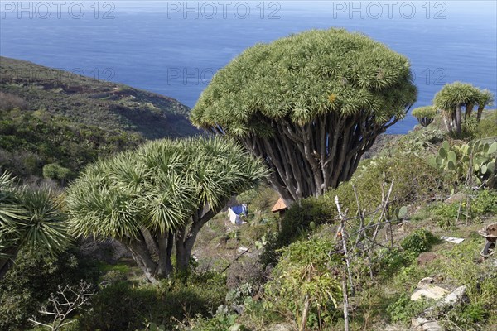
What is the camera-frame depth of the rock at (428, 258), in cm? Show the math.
Opposite edges: (417, 263), (436, 254)
Real size across the view ≈ 26.0 cm
Apparent size = √((436 - 417)² + (263 - 254)²) = 21 px
Focal length ≈ 480 px
Depth = focal length × real size / apparent size = 480 × 26.0 / 21 = 594.3 cm
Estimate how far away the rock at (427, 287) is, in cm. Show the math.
Opposite edges: (412, 293), (449, 292)
Real size across the view ≈ 38.3 cm
Apparent size = √((449 - 412)² + (293 - 292)²) = 37 px
Depth = focal length × real size / apparent size = 480 × 38.3 / 37 = 496.9 cm
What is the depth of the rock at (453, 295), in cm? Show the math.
Opposite edges: (441, 305), (466, 287)
Real size across the view ≈ 29.8 cm
Apparent size = √((466 - 441)² + (305 - 287)²) = 31 px
Depth = focal length × real size / apparent size = 480 × 29.8 / 31 = 461.4 cm
